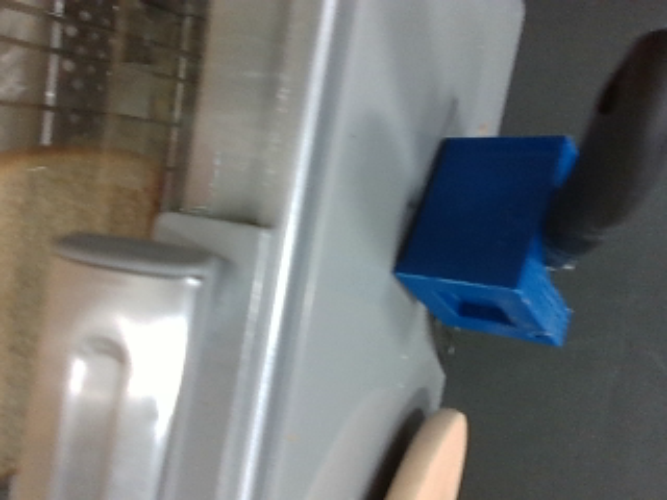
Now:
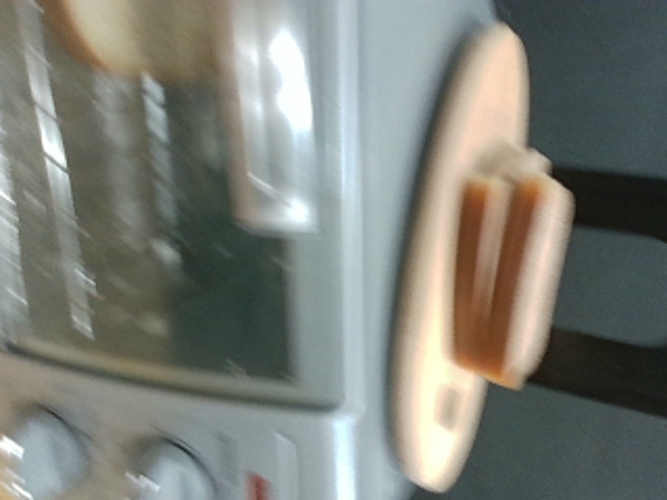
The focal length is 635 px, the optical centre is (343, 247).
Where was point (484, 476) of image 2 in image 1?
out of view
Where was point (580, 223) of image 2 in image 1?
out of view
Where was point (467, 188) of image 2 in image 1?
out of view
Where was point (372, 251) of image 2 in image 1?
out of view
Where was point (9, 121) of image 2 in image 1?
out of view
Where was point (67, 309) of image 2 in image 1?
out of view
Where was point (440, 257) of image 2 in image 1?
out of view
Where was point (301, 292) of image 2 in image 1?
out of view
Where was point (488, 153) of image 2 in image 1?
out of view
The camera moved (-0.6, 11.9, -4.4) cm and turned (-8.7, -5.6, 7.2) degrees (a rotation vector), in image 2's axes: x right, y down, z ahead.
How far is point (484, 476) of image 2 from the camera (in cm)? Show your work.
In image 1: out of view, so can't triangulate
Depth ≈ 58.6 cm
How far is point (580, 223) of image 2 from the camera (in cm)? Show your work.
In image 1: out of view, so can't triangulate
Depth ≈ 35.4 cm
